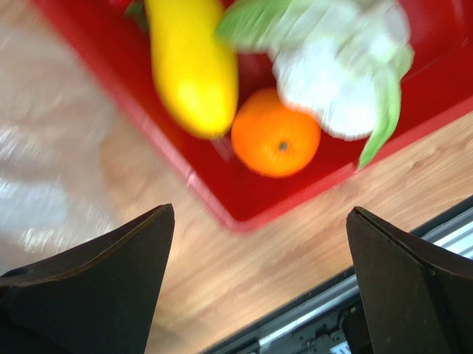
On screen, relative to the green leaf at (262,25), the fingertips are lower.
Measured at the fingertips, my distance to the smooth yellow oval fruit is 4.9 inches.
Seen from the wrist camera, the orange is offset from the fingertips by 0.5 inches to the right.
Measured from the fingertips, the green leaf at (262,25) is 4.8 inches away.
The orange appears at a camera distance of 9.8 inches.
